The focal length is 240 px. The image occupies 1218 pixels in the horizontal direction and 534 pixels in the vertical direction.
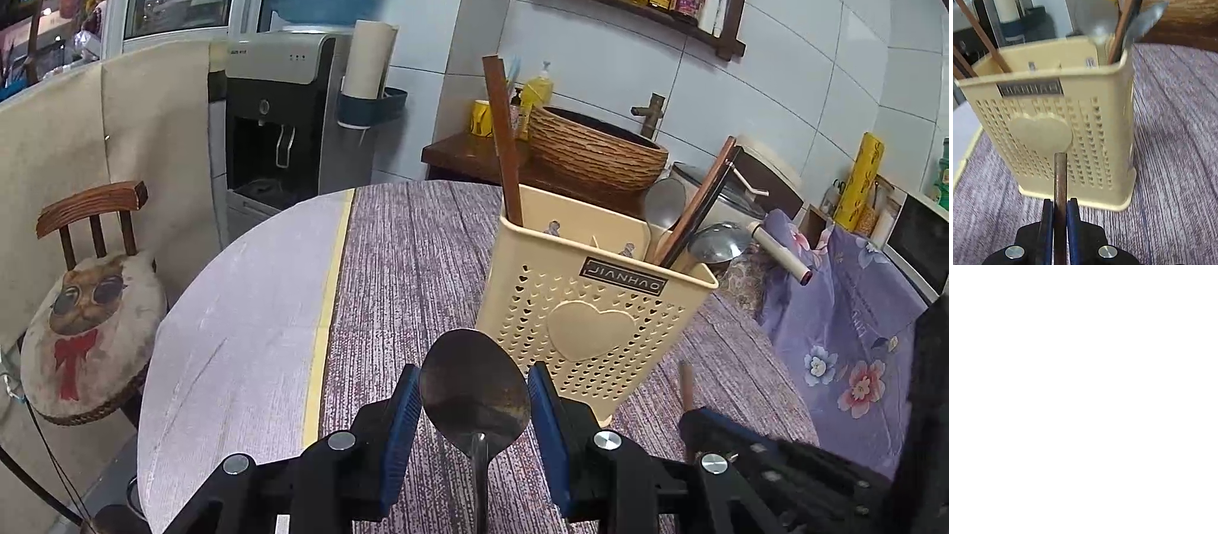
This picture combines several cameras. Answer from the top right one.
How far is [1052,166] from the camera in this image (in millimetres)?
219

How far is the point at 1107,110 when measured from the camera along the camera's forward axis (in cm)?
15.7

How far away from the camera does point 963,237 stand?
0.230 metres

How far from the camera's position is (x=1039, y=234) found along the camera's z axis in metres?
0.087

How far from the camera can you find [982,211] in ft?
0.847

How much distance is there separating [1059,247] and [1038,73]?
108mm

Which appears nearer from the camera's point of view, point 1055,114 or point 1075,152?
point 1055,114

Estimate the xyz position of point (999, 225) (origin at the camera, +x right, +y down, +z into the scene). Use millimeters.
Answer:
(-94, 104, 240)

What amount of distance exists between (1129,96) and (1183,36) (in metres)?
0.577

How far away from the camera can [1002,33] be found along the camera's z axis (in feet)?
2.448

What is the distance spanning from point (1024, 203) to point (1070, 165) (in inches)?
3.62

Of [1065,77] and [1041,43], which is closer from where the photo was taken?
[1065,77]

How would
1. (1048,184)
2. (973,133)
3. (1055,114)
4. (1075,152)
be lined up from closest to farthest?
(1055,114) → (1075,152) → (1048,184) → (973,133)

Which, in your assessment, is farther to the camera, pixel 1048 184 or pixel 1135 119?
pixel 1135 119

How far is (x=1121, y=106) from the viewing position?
159 millimetres

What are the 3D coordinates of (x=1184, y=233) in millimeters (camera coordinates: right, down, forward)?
(97, 94, 199)

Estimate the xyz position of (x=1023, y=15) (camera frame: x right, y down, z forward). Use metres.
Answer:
(-0.200, -0.400, 0.718)

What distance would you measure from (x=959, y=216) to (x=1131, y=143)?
0.224 meters

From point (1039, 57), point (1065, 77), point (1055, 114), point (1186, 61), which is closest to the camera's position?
point (1065, 77)

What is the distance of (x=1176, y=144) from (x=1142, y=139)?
0.150 ft

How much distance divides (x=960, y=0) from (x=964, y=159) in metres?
0.244

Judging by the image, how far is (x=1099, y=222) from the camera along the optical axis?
22.6 cm

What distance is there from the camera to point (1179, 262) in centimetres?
17.7
